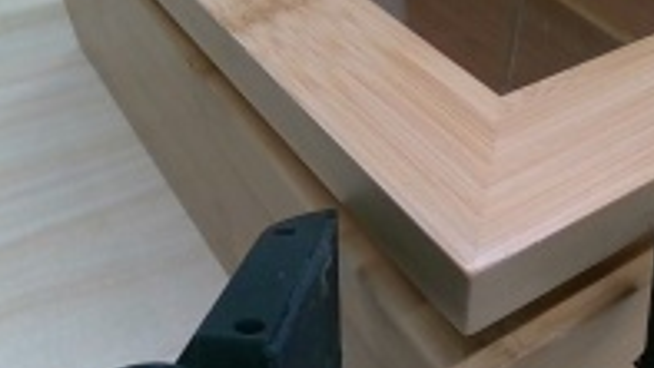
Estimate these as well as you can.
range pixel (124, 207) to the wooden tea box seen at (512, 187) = 0.166 metres
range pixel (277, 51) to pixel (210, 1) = 0.018 metres
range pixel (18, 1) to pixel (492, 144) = 0.280 metres
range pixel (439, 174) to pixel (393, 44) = 0.027 metres
